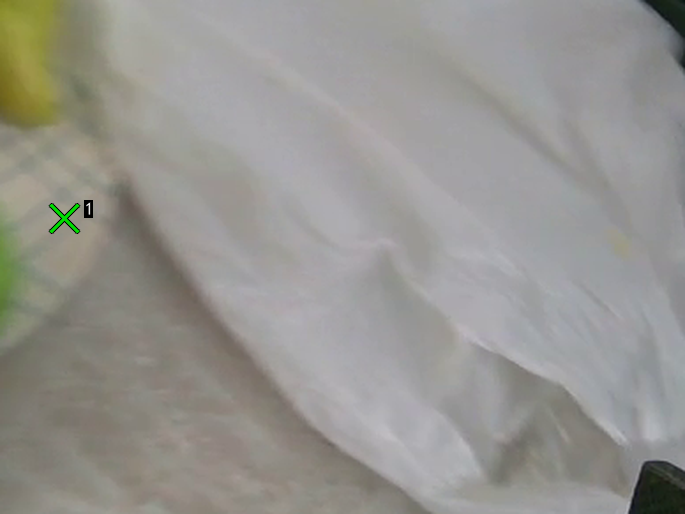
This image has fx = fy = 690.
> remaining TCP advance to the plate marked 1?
~18.3 centimeters
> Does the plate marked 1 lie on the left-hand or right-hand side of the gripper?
Left
